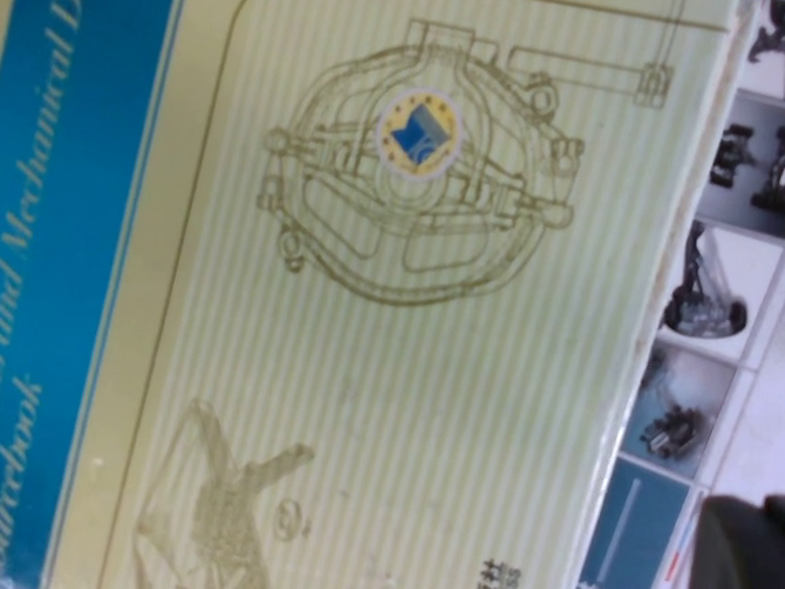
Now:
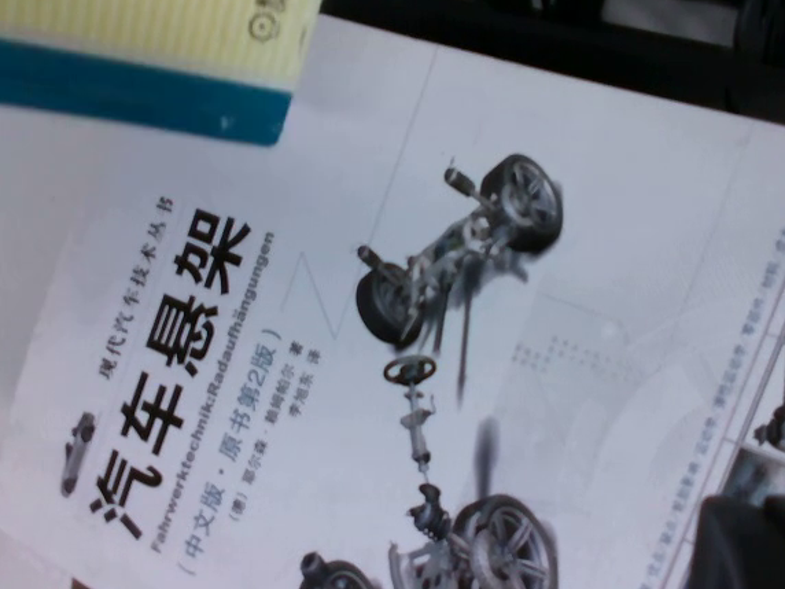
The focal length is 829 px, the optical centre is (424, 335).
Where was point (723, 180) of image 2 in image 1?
[621, 39]
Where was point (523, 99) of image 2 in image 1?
out of view
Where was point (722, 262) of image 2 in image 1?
[620, 132]
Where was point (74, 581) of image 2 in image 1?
out of view
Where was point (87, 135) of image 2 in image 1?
out of view
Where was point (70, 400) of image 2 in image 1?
out of view
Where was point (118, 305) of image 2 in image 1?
out of view
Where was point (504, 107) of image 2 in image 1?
out of view
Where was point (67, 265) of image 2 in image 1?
out of view
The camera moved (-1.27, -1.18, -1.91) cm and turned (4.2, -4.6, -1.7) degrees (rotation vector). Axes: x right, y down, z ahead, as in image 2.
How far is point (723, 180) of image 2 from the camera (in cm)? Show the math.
Match in image 1: (621, 39)
Lens distortion: small
With the camera's turn undone = (621, 39) rotated by (-4.2, 4.6, 1.7) degrees = (695, 107)
Shift in y = 107 - 180 = -73 px
Pixels from centre = 107 - 335 = -228 px
Depth = (focal length · move down - pixels from centre · move ahead) / shift = (829 · (-1.18) - (-228) · (-1.91)) / (-73) = (-978.22 - 435.48) / (-73) = -1413.7 / (-73) = 19.4 cm
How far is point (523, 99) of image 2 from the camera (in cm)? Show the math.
Match in image 1: out of view, so can't triangulate
Depth ≈ 21.7 cm
